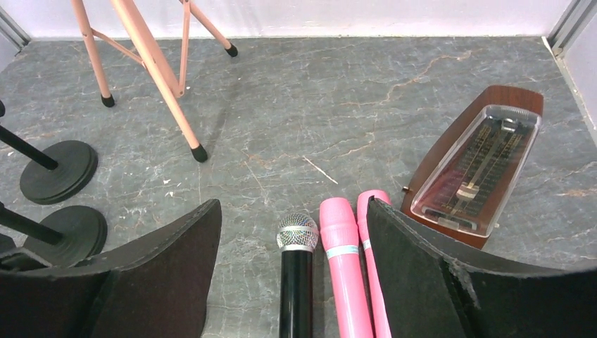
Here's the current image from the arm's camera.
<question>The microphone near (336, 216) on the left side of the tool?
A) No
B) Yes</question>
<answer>A</answer>
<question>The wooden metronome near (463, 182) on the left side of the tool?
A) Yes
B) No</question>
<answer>B</answer>
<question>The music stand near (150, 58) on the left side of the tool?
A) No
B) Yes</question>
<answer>B</answer>
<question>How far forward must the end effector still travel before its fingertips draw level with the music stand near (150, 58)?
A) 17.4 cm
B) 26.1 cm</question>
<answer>B</answer>
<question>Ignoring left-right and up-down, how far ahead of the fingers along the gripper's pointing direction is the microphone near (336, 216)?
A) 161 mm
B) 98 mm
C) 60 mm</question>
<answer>B</answer>
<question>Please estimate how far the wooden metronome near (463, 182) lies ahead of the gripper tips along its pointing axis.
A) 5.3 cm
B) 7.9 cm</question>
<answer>B</answer>
